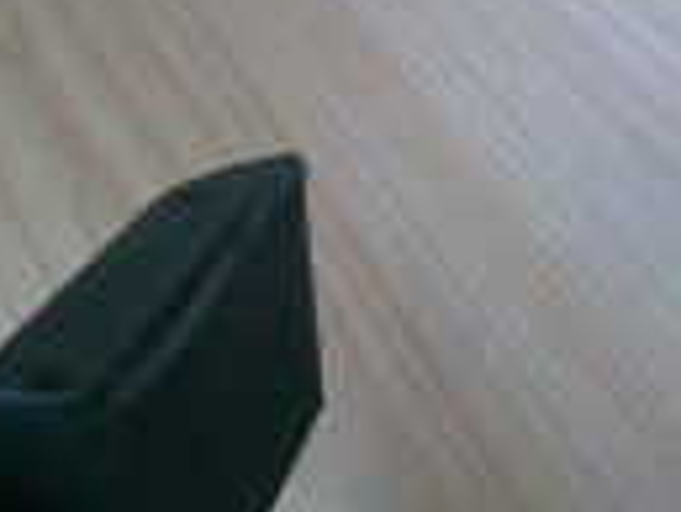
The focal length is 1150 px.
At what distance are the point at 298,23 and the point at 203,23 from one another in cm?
1.3

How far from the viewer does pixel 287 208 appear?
9.2cm

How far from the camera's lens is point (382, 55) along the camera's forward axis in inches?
6.00

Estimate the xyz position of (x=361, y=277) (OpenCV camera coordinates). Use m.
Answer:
(0.003, 0.002, 0.140)

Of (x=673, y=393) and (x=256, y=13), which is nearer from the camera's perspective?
(x=673, y=393)

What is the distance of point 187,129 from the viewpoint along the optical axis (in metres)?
0.15

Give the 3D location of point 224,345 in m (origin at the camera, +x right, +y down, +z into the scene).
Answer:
(-0.007, 0.006, 0.080)

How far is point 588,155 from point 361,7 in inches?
1.49

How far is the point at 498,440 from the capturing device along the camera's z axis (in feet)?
0.42

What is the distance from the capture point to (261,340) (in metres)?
0.09

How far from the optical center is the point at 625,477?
0.409 feet

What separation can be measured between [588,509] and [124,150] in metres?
0.07

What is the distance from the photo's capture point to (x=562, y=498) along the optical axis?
0.12 m

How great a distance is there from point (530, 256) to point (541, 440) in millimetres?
22

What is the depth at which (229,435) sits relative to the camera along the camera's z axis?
0.266 feet

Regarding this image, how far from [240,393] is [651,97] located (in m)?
0.08

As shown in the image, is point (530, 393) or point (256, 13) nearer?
point (530, 393)

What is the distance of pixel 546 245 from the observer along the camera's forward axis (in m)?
0.14

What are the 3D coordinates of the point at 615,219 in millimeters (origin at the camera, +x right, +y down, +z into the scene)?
(33, -4, 137)

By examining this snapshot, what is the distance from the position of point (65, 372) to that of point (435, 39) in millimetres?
92

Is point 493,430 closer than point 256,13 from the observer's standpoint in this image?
Yes
